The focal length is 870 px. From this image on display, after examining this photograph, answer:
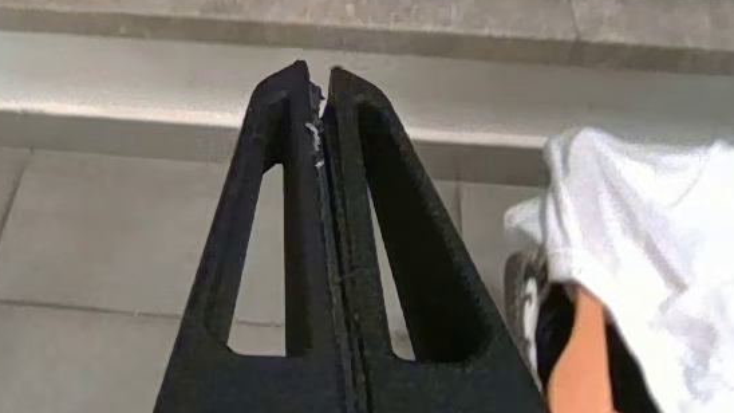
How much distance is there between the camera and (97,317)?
103.0 centimetres

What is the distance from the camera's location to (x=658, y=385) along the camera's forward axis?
2.233 feet

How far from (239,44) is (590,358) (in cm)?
52.2

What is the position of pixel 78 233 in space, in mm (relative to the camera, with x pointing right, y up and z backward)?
(-370, -35, -1093)

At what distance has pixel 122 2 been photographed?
3.154 ft

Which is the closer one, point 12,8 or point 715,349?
point 715,349

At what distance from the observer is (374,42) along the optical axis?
3.237ft

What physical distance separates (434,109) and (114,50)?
1.318ft

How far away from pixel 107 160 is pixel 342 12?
404 mm

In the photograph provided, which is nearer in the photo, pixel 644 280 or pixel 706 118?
pixel 644 280

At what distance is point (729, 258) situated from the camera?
751mm

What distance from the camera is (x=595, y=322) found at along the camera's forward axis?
2.295ft

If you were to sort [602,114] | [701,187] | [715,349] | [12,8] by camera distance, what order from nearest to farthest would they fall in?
[715,349], [701,187], [12,8], [602,114]

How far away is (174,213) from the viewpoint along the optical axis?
112.5 cm

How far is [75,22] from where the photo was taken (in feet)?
3.158

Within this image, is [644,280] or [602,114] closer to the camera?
[644,280]

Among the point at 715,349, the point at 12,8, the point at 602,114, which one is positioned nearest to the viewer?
the point at 715,349

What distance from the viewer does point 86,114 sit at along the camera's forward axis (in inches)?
43.77

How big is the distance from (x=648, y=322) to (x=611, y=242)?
6.9 cm

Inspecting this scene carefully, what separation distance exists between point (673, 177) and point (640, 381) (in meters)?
0.186

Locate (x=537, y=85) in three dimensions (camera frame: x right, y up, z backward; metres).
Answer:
(0.198, 0.146, -1.070)

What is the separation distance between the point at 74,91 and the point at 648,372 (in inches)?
29.74

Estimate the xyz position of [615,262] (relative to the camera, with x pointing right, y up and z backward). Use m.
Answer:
(0.191, -0.041, -0.728)
